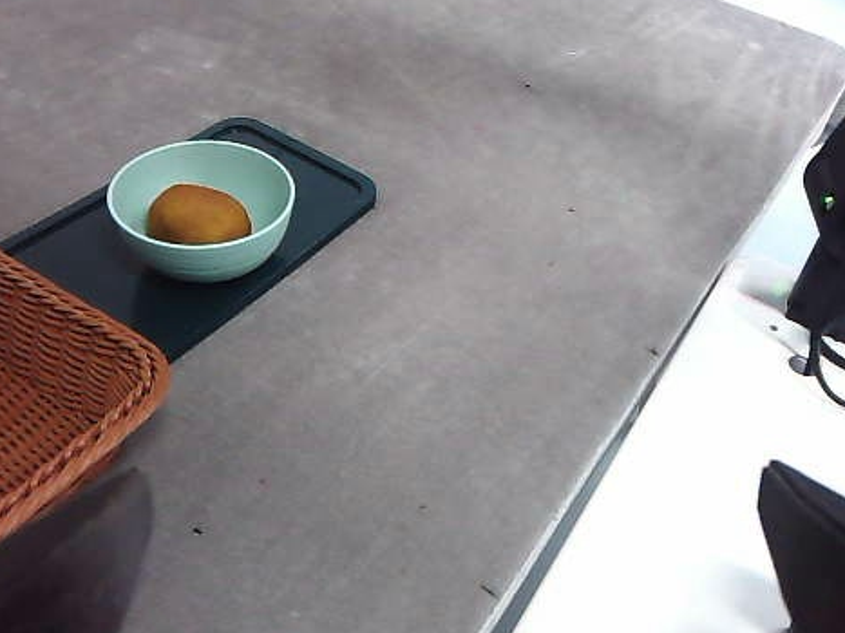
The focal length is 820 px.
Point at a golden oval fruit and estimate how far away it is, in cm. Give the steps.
Location: (199, 212)
Edge pixels: (149, 214), (248, 214)
Size in pixels = 248 - 149 = 99 px
Physical size ≈ 6.6 cm
Depth = focal length × physical size / size in pixels = 820 × 6.6 / 99 = 54.7 cm
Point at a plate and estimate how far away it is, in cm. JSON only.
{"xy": [319, 201], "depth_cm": 65.0}
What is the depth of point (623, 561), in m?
0.453
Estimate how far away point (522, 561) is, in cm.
44.8
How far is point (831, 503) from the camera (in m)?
0.105
